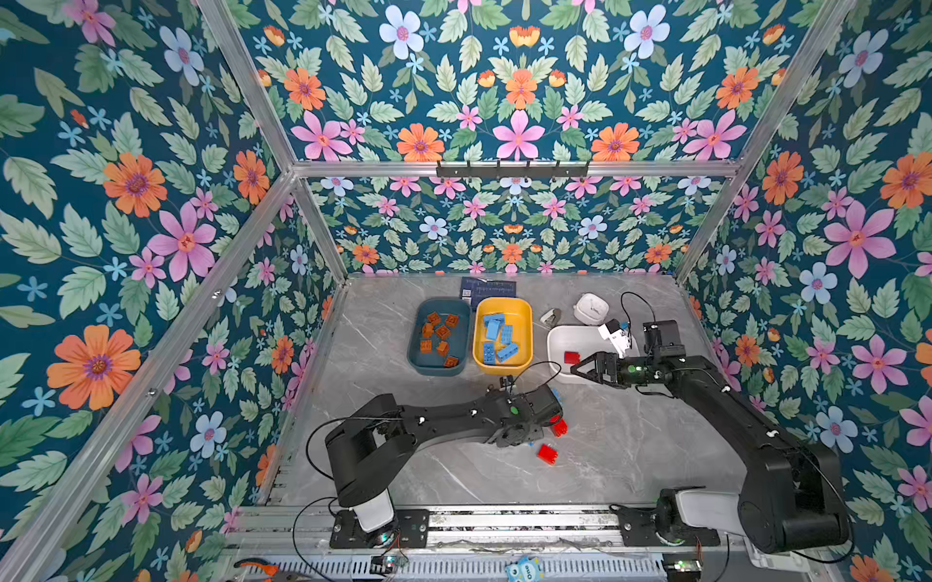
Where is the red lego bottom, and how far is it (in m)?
(545, 453), 0.853 m
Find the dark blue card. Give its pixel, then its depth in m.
(474, 289), 1.163 m
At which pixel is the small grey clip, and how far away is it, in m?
(551, 318), 1.085 m
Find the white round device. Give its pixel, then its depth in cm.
(590, 309), 108.6 cm
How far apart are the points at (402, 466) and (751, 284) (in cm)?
97.1
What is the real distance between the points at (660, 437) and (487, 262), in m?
0.730
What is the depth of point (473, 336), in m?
0.990
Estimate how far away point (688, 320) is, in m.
1.114
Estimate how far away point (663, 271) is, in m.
1.250
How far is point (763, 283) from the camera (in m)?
0.897
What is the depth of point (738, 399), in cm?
53.0
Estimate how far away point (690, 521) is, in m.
0.618
